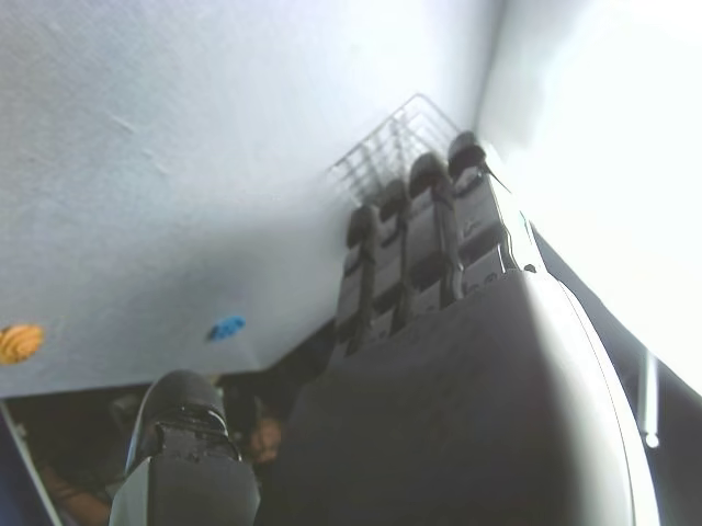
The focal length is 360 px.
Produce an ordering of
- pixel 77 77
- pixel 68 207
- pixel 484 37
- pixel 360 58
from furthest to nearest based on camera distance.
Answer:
pixel 484 37 > pixel 360 58 > pixel 68 207 > pixel 77 77

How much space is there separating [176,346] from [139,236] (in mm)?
246

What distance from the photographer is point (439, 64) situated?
379mm

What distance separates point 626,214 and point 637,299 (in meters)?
0.17

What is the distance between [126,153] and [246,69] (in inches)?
3.61

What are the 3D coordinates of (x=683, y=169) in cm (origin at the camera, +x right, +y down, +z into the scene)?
(31.0, -11.2, 35.7)

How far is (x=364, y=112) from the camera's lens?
1.169 ft

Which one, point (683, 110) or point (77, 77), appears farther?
point (683, 110)

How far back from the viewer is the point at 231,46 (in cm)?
21.3

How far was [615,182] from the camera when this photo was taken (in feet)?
1.42

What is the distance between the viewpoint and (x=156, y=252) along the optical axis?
31.2cm

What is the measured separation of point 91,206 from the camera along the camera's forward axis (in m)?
0.23

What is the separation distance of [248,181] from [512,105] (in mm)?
364

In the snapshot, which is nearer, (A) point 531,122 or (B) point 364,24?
(B) point 364,24

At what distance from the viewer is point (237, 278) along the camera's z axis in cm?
45.1

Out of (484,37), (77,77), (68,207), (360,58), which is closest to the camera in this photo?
(77,77)

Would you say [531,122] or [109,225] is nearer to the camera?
[109,225]

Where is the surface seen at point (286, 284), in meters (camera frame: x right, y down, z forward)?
(-0.143, 0.007, 0.580)

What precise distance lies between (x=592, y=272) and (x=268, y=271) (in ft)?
1.67

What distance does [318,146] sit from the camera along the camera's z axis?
347mm

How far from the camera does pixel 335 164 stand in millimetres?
394

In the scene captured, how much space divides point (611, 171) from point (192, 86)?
44.4cm

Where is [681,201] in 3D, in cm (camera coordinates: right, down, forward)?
(32.7, -8.4, 38.0)
